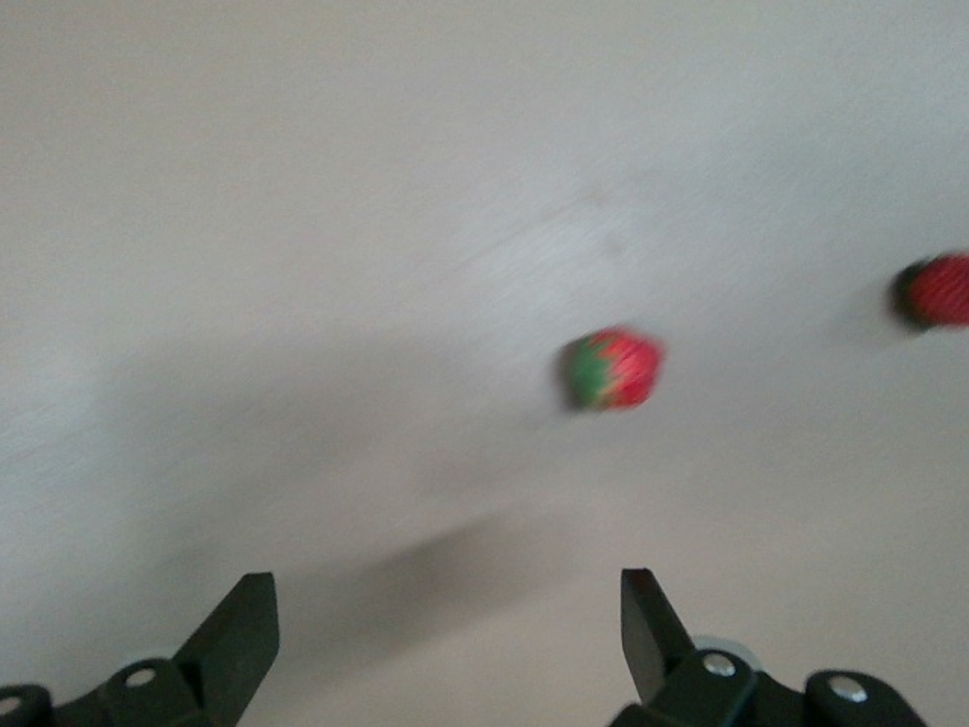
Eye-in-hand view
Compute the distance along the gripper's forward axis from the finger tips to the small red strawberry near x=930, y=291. 85 millimeters
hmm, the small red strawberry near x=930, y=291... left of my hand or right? right
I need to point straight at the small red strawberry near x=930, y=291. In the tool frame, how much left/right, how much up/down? 195 millimeters to the right / 81 millimeters up
